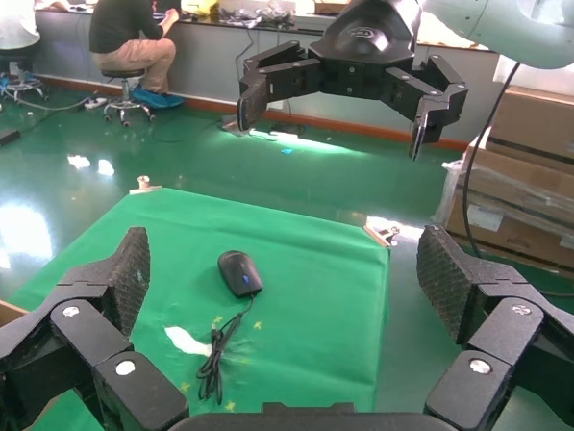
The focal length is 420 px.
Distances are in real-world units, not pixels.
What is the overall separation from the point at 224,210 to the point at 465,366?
82.5cm

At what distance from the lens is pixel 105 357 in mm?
87

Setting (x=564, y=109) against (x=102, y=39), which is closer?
(x=564, y=109)

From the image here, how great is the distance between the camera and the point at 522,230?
5.897 feet

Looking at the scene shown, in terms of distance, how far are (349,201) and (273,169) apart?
47.6 cm

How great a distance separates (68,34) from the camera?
3.003 meters

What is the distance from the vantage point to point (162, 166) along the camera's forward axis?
2268 mm

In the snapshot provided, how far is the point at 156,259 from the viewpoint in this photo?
29.52 inches

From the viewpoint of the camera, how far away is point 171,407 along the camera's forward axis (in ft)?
0.246

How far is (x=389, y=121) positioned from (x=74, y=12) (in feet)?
7.689

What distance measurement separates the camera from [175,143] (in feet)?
8.248

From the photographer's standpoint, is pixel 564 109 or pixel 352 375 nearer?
pixel 352 375

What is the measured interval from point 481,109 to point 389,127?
55.1cm

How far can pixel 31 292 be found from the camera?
25.83 inches

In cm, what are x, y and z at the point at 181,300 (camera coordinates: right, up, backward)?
(-17.4, -14.0, -67.5)

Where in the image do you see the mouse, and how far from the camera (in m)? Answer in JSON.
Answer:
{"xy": [239, 272], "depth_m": 0.705}

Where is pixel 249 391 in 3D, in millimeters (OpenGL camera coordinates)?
(-51, -236, -558)

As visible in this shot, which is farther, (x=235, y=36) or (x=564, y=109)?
(x=235, y=36)
